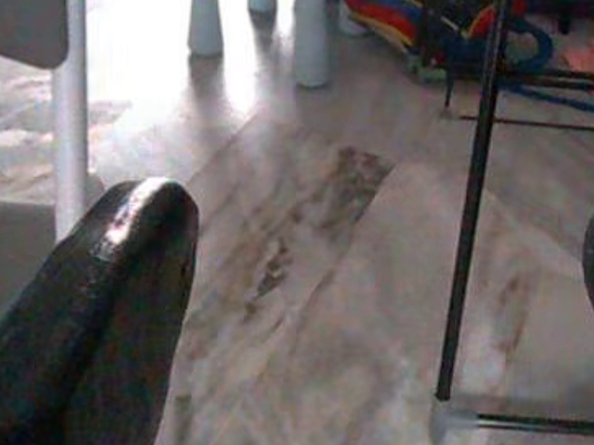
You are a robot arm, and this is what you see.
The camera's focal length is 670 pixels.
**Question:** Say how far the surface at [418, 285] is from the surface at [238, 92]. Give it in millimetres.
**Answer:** 541 mm

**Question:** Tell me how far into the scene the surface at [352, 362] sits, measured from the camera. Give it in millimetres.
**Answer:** 866 mm

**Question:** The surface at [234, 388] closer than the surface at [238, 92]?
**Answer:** yes

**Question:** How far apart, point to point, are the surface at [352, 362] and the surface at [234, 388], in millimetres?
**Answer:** 152 mm

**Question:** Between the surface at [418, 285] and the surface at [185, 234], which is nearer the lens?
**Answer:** the surface at [185, 234]

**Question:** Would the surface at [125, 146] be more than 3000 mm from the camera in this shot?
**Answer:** no

